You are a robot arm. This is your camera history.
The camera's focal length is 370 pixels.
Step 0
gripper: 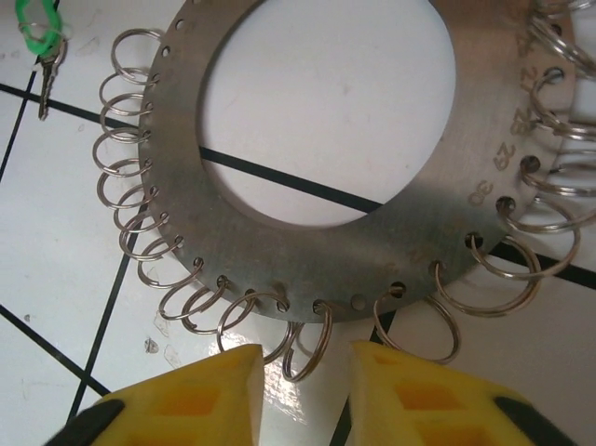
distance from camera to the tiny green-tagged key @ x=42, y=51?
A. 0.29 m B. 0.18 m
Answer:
B
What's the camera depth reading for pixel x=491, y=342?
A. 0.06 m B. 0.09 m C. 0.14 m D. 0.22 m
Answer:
B
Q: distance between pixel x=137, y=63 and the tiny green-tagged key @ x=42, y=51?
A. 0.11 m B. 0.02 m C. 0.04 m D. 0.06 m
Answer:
D
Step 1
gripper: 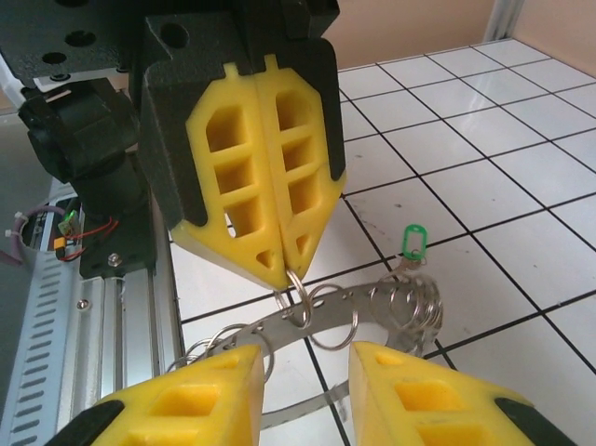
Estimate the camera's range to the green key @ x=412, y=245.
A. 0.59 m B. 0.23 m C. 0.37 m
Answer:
C
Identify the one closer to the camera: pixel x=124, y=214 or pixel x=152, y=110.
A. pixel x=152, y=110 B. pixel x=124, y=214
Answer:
A
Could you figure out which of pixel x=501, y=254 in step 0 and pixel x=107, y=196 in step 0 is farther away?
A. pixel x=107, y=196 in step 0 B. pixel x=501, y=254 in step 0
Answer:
A
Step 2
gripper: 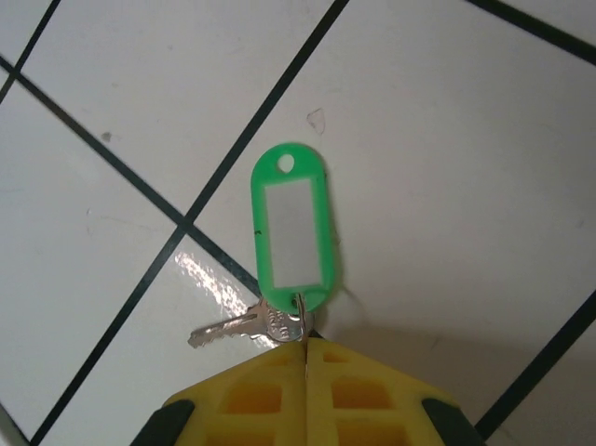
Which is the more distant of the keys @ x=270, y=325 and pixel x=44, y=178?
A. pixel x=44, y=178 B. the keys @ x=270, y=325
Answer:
A
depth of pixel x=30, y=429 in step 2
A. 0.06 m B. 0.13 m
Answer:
B
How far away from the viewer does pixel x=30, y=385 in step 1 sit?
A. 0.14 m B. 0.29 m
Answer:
B
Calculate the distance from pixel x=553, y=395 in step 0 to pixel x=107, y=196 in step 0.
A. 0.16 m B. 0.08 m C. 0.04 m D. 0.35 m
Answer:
A
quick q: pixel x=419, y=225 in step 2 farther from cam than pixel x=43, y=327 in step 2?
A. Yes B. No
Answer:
B
